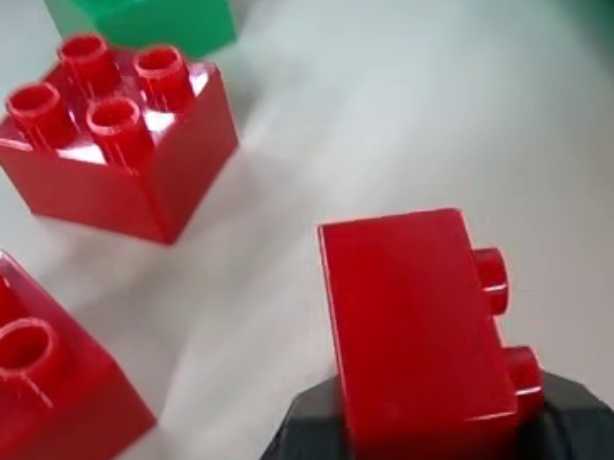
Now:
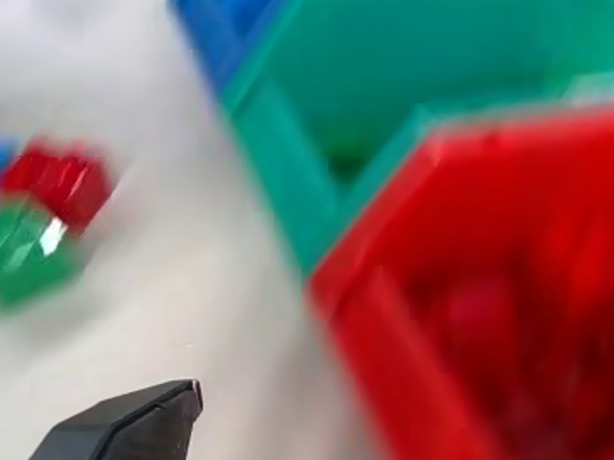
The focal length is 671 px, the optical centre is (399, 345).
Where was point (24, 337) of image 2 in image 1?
hidden
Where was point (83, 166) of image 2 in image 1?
out of view
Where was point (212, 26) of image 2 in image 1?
out of view
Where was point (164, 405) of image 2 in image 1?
on the gripper
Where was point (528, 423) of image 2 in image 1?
out of view
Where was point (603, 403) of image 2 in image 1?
out of view
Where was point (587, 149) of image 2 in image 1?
out of view
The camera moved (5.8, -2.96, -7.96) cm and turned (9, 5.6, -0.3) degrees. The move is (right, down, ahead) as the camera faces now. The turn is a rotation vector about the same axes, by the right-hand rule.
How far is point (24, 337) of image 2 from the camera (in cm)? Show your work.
In image 1: hidden, so can't triangulate
Depth ~ 23.5 cm
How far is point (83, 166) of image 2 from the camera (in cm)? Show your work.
In image 1: out of view, so can't triangulate
Depth ~ 26.2 cm
